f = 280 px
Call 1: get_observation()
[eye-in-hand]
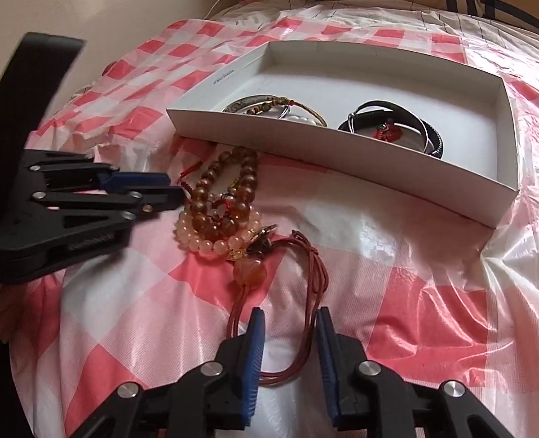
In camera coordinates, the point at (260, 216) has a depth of 16.8 cm.
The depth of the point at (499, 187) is 10.9 cm.
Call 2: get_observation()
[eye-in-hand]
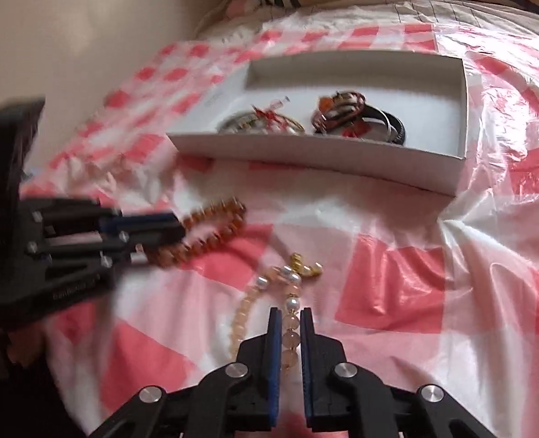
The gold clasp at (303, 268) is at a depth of 15.4 cm.
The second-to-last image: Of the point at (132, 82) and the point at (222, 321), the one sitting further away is the point at (132, 82).
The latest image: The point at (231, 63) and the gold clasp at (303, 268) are 52.6 cm apart.
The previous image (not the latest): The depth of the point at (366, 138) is 14.8 cm.
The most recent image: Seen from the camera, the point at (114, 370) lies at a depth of 12.0 cm.
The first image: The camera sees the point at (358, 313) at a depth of 11.2 cm.
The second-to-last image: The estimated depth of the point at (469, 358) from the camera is 8.3 cm.
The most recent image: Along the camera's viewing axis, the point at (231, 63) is 52.1 cm out.
